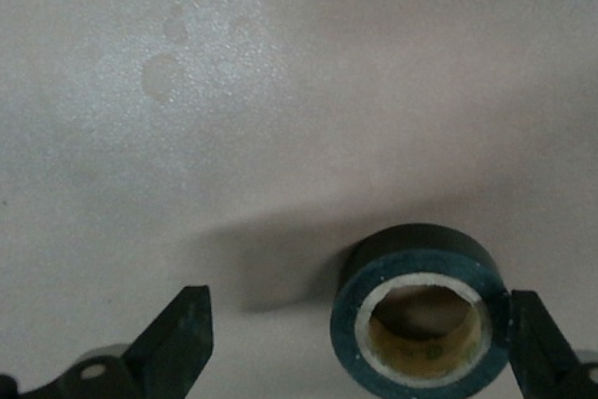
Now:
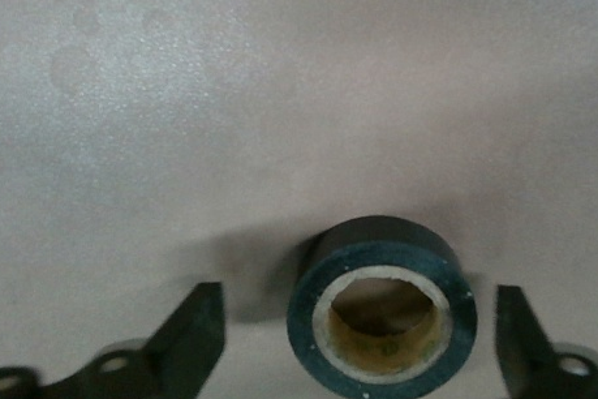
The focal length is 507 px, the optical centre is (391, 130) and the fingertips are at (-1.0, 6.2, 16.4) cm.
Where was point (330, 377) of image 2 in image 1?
[377, 384]
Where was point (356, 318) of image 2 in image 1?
[398, 324]
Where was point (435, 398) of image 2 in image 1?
out of view
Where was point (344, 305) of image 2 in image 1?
[385, 312]
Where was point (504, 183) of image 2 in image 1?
[534, 177]
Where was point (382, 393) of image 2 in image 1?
[429, 396]
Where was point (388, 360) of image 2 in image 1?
[433, 364]
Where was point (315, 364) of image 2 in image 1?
[362, 373]
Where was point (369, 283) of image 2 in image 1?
[407, 290]
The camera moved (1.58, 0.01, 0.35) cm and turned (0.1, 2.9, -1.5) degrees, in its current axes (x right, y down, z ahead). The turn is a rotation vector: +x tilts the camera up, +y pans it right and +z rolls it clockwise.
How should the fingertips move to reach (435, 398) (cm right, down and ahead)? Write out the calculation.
In image 1: out of view, so can't triangulate
Estimated depth ≈ 16.6 cm
Right of the camera = (x − centre x) × depth / focal length = (435 − 391) × 16.6 / 507 = 1.4 cm
Down from the camera = (y − centre y) × depth / focal length = (398 − 130) × 16.6 / 507 = 8.8 cm
From the fingertips = (right, down, depth) − fingertips = (1.4, 8.8, 16.6) − (-1.0, 6.2, 16.4) = (2.4, 2.6, 0.2) cm
Between the fingers? no
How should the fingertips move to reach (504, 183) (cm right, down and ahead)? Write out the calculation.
In image 1: (534, 177)
Lens distortion: small
Without the rotation = (534, 177) rotated by (-0.1, -2.9, 1.5) degrees = (505, 181)
Shift in y = 181 − 183 = -2 px, too small to triangulate
Estimated depth ≈ 15.1 cm
Right of the camera = (x − centre x) × depth / focal length = (504 − 391) × 15.1 / 507 = 3.4 cm
Down from the camera = (y − centre y) × depth / focal length = (183 − 130) × 15.1 / 507 = 1.6 cm
From the fingertips = (right, down, depth) − fingertips = (3.4, 1.6, 15.1) − (-1.0, 6.2, 16.4) = (4.4, -4.6, -1.3) cm
Between the fingers? no
